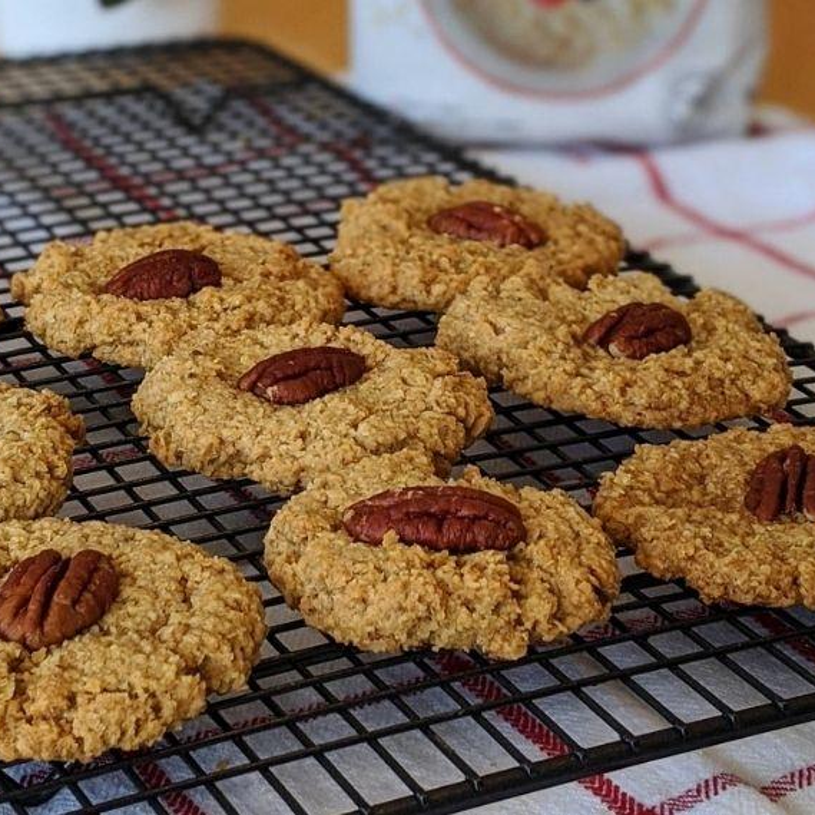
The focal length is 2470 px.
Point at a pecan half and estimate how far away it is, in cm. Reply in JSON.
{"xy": [439, 519], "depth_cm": 42.9}
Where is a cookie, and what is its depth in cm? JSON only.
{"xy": [53, 686], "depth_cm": 39.3}
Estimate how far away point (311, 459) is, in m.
0.459
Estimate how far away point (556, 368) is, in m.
0.490
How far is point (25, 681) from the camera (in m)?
0.396
